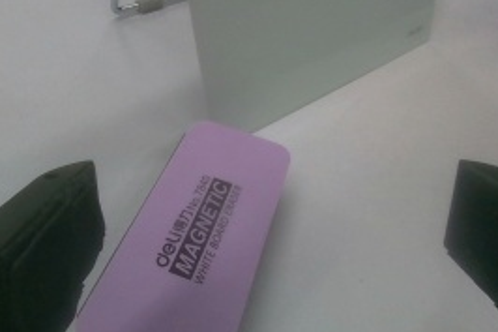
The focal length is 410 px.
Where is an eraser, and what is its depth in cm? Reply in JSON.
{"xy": [161, 312], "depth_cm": 13.4}
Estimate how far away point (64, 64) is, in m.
0.251
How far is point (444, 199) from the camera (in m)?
0.220
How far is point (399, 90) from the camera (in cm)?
27.8
